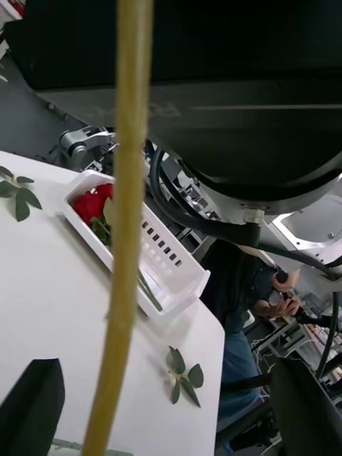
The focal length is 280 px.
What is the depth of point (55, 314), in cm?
40.0
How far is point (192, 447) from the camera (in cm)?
41.6
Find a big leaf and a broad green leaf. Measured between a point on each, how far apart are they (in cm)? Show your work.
Big leaf: pixel (185, 385), depth: about 51.4 cm
Broad green leaf: pixel (196, 377), depth: about 55.5 cm
Difference in the image plane: about 2.5 cm
Depth difference = 55.5 - 51.4 = 4.1 cm
Total distance = sqrt(difference in the image plane^2 + depth difference^2) = sqrt(2.5^2 + 4.1^2) = 4.8 cm
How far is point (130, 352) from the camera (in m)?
0.467
